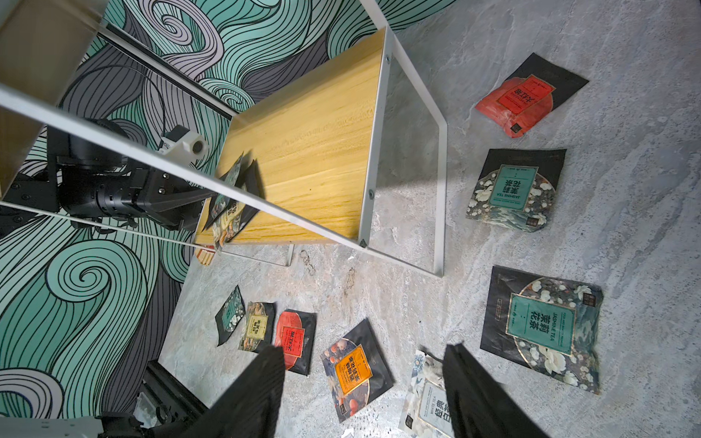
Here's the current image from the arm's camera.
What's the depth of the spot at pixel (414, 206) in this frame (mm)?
Approximately 341 millimeters
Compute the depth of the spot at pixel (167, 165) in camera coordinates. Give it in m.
Approximately 0.102 meters
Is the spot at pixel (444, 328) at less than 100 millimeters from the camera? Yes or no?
No
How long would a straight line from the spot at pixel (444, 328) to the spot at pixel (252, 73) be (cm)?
Approximately 74.3 centimeters
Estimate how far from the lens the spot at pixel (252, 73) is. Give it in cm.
Approximately 69.2 centimeters
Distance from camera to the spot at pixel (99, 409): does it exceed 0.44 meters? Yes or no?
Yes
